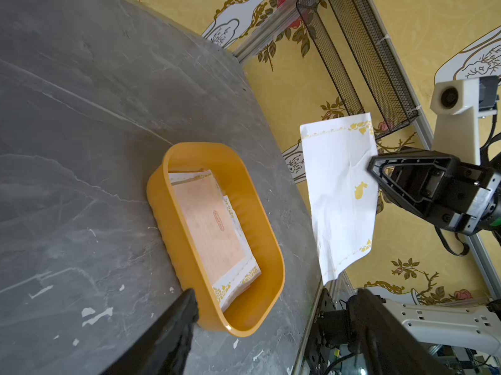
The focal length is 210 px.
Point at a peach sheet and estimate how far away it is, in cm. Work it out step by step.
Position in the image: (211, 227)
Endpoints: (193, 180), (228, 271)
Size in pixels = sqrt((228 - 193)**2 + (271 - 180)**2) = 97 px
Actual size ~ 13.9 cm
Depth = focal length * actual size / size in pixels = 210 * 13.9 / 97 = 30.1 cm
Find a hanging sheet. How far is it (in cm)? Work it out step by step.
Position in the image: (338, 194)
Endpoints: (335, 118), (354, 262)
Size in pixels = sqrt((354 - 335)**2 + (262 - 118)**2) = 145 px
Actual size ~ 13.6 cm
Depth = focal length * actual size / size in pixels = 210 * 13.6 / 145 = 19.7 cm
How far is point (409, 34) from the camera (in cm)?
58.1
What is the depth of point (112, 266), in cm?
21.7
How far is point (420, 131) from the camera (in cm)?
58.3
